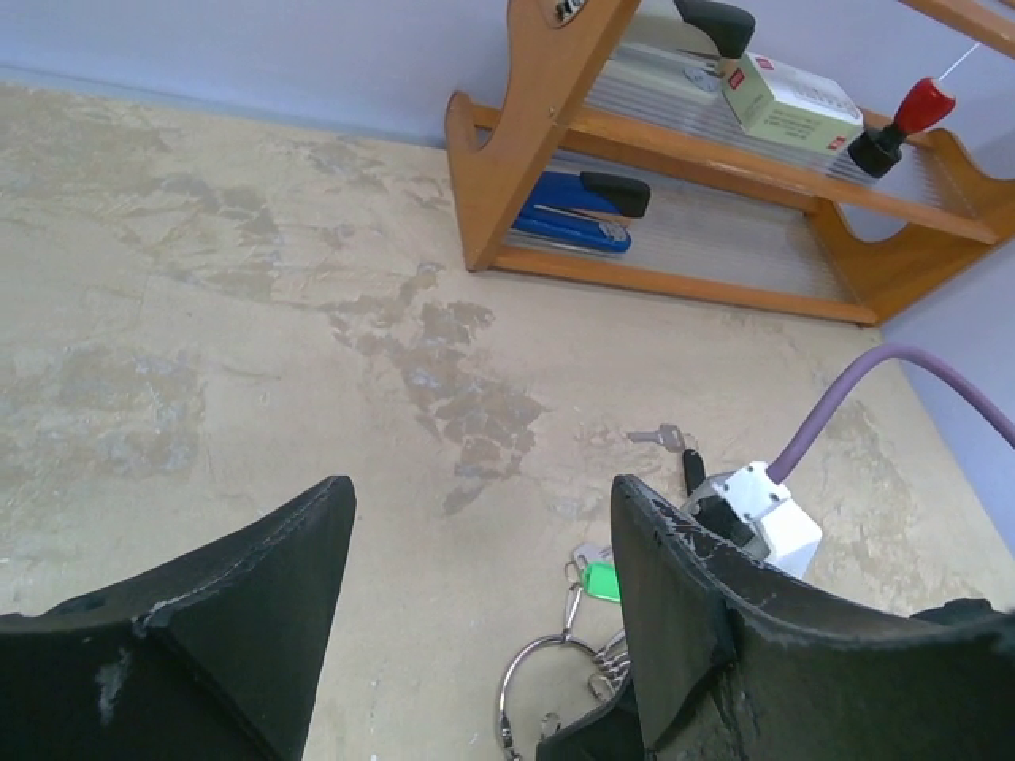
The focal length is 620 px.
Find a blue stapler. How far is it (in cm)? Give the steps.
Pixel: (562, 206)
Edge pixels: (574, 247), (589, 172)
Apparent span = sqrt((589 - 574)^2 + (247 - 172)^2) = 76 px
Actual span ≈ 6.5 cm
Distance from the camera = focal length * actual span / apparent span = 620 * 6.5 / 76 = 53.0 cm
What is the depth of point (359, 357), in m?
0.420
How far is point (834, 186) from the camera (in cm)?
48.9
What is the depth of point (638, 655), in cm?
11.8
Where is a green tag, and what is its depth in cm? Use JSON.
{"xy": [600, 582], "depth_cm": 40.4}
